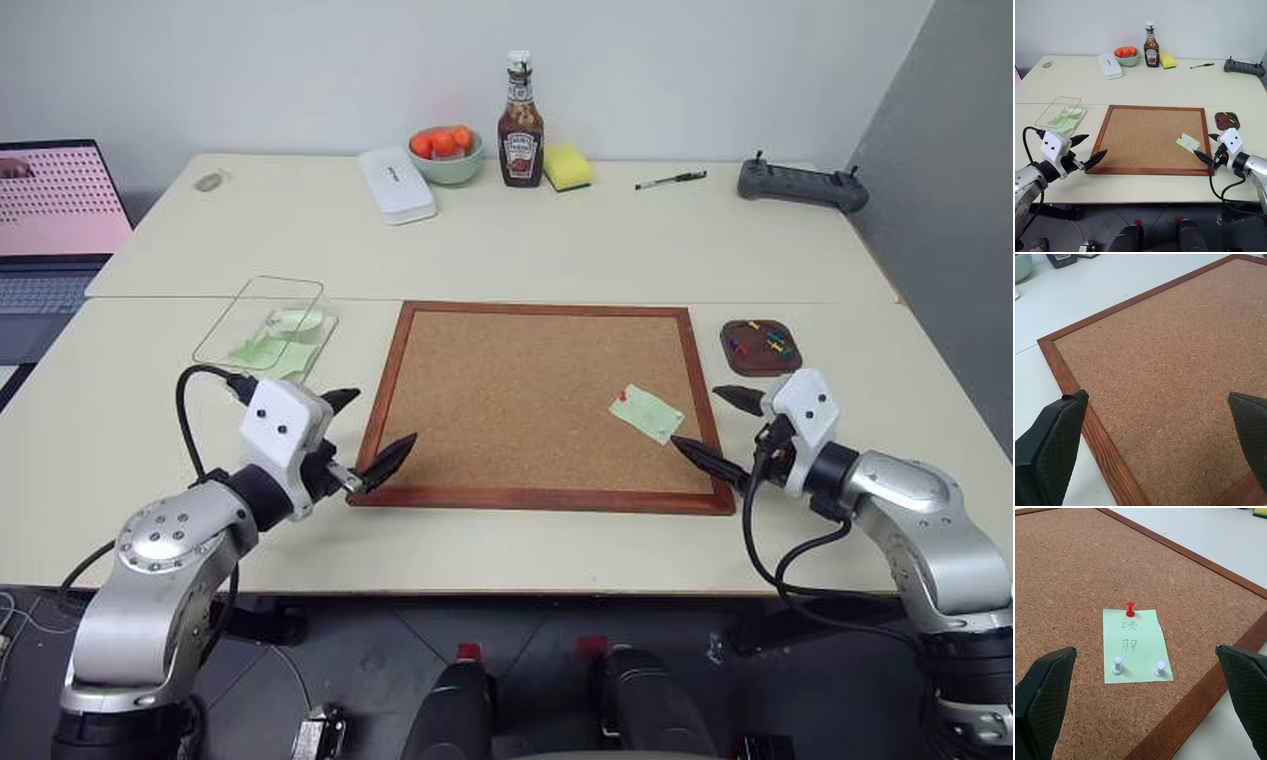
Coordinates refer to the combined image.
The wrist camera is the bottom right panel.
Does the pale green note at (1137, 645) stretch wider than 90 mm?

No.

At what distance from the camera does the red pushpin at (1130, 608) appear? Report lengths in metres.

About 0.188 m.

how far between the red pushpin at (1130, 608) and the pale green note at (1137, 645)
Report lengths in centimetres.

About 3.9 cm.

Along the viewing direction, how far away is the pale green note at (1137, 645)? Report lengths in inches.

About 6.6 in.

